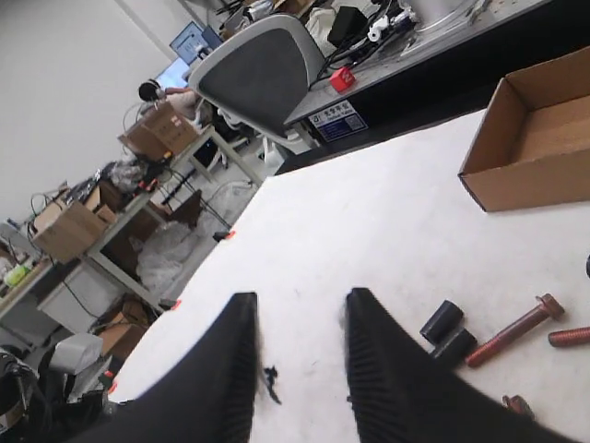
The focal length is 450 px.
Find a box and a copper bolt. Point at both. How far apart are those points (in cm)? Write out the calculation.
Box: at (527, 136), depth ≈ 45.9 cm
Copper bolt: at (548, 308), depth ≈ 29.6 cm
Gap in the image plane ≈ 15.3 cm
Depth gap = 45.9 − 29.6 = 16.3 cm
Distance = √(gap in the image plane² + depth gap²) = √(15.3² + 16.3²) = 22.4 cm
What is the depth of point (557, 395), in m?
0.266
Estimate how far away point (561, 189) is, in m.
0.356
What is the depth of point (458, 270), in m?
0.386
